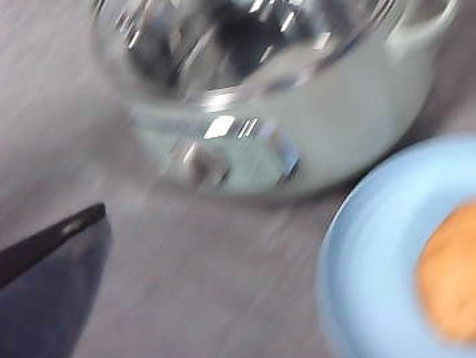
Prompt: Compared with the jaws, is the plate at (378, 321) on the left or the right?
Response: Right.

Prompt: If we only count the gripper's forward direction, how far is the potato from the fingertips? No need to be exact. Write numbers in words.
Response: Sixteen centimetres.

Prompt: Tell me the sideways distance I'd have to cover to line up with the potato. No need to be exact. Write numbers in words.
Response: Right nine centimetres.

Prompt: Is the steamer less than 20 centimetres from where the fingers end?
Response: No.

